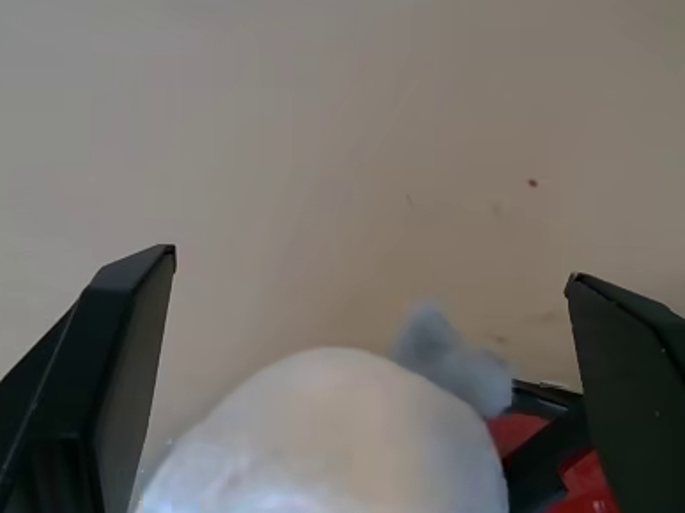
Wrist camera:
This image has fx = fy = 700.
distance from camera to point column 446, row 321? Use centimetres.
28.2
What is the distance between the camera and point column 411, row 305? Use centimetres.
29.2
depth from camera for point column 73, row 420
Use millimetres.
78
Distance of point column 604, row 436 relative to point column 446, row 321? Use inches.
6.7
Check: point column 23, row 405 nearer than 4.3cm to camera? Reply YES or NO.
NO
